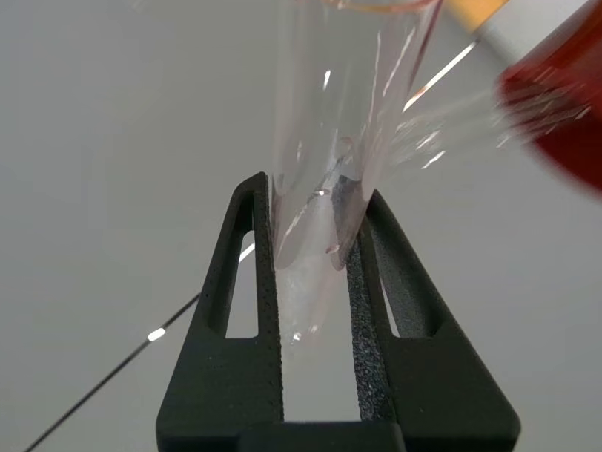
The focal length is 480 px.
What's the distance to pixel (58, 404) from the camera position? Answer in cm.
45.0 cm
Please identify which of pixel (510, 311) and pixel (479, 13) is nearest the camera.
Pixel (479, 13)
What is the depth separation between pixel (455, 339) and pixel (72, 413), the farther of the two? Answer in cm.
36.5 cm
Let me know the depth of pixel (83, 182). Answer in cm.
41.4 cm
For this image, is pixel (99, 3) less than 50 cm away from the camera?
Yes
